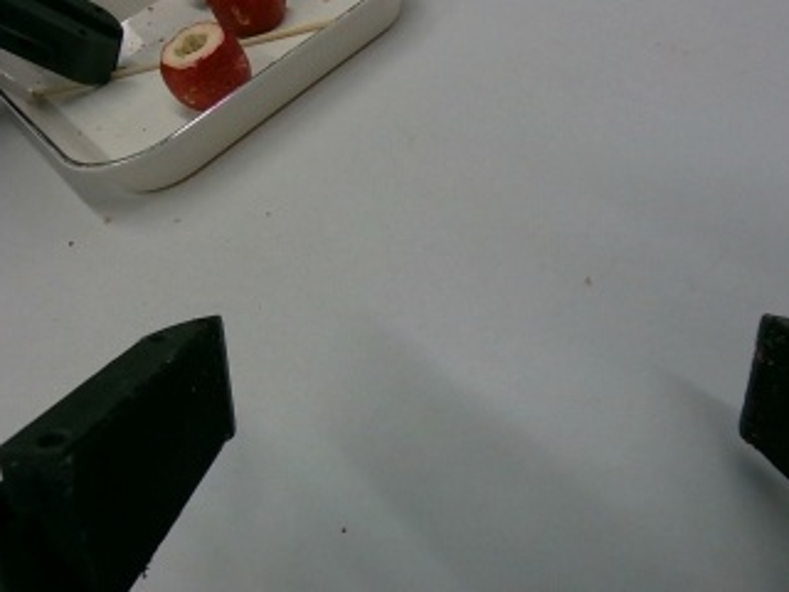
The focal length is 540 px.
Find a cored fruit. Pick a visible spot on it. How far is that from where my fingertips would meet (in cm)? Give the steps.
Where the fingertips would meet: pixel (477, 326), depth ≈ 11.2 cm
Cored fruit: pixel (205, 67), depth ≈ 18.4 cm
Ahead = object depth - fingertip depth = 18.4 - 11.2 = 7.2 cm
Right of the fingertips ≈ -8.8 cm
Down from the fingertips ≈ -8.5 cm
Straight-line distance = √(ahead² + right² + down²) = √(7.2² + (-8.8)² + (-8.5)²) = 14.2 cm
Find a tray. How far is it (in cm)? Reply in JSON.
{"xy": [114, 131], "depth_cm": 20.6}
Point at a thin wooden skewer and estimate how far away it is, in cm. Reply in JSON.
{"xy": [274, 33], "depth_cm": 22.2}
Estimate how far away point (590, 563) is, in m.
0.10
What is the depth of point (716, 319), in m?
0.12
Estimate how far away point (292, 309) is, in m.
0.14
